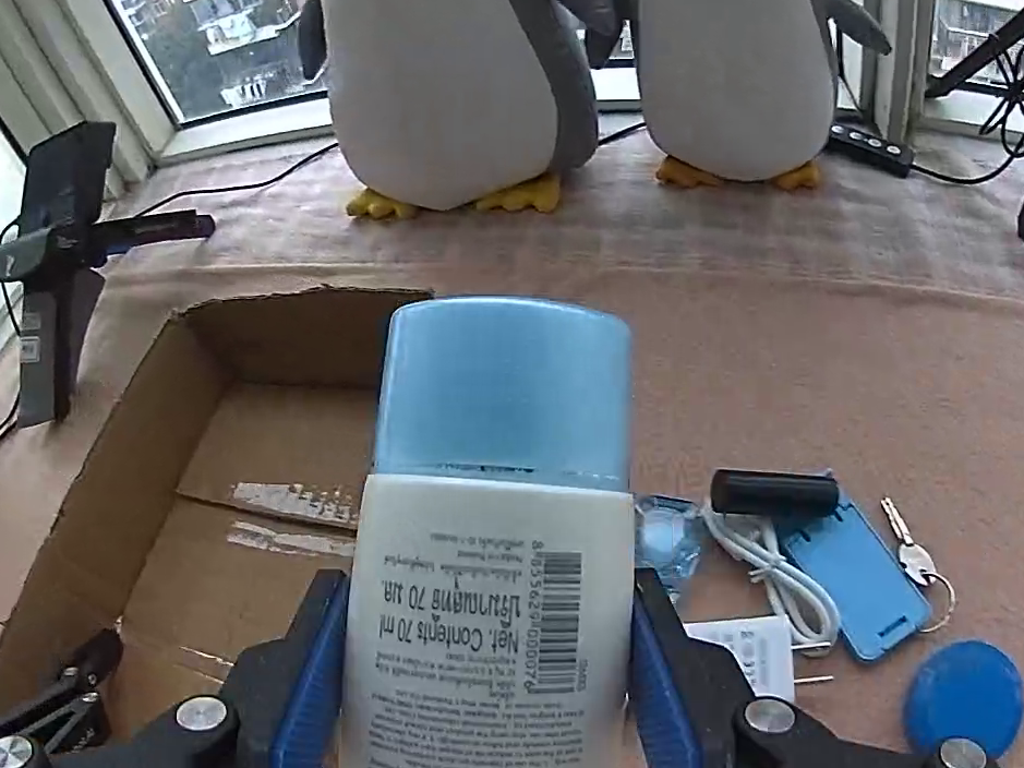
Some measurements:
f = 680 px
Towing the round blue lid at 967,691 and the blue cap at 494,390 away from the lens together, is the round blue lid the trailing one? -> no
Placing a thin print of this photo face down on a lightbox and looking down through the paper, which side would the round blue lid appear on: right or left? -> left
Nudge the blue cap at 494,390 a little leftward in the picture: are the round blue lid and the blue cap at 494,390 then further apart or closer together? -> further apart
